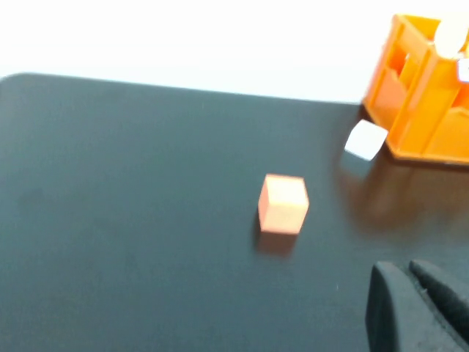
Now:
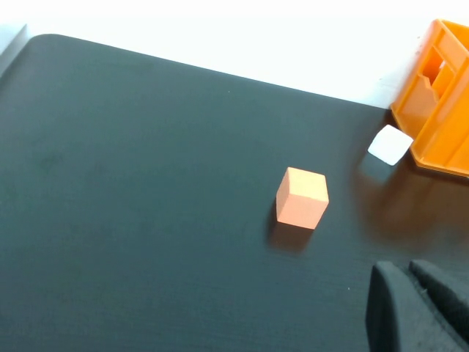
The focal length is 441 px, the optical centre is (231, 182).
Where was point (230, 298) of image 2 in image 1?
[221, 313]
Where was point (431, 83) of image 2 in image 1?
[399, 76]
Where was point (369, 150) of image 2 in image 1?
[346, 148]
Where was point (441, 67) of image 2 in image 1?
[406, 58]
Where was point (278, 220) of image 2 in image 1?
[262, 230]
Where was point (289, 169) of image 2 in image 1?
[266, 178]
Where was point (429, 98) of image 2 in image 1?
[398, 90]
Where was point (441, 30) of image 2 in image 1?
[401, 24]
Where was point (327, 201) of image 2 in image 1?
[307, 204]
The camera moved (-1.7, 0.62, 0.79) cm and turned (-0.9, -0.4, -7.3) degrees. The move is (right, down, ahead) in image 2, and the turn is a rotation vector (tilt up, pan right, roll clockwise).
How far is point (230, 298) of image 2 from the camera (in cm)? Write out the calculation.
Match in image 1: (221, 313)
Lens distortion: small
With the camera's turn undone = (221, 313) rotated by (0.9, 0.4, 7.3) degrees = (208, 303)
Shift in x = 208 − 230 = -22 px
Pixels from centre = 208 − 231 = -23 px
Depth = (focal length × move right − pixels from centre × move ahead) / shift = (441 × (-1.7) − (-23) × 0.79) / (-22) = (-749.7 − (-18.17)) / (-22) = -731.53 / (-22) = 33.3 cm
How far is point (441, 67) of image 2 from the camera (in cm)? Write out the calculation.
Match in image 1: (406, 58)
Lens distortion: small
With the camera's turn undone = (406, 58) rotated by (0.9, 0.4, 7.3) degrees = (425, 74)
Shift in x = 425 − 441 = -16 px
Pixels from centre = 425 − 231 = 194 px
Depth = (focal length × move right − pixels from centre × move ahead) / shift = (441 × (-1.7) − 194 × 0.79) / (-16) = (-749.7 − 153.26) / (-16) = -902.96 / (-16) = 56.4 cm
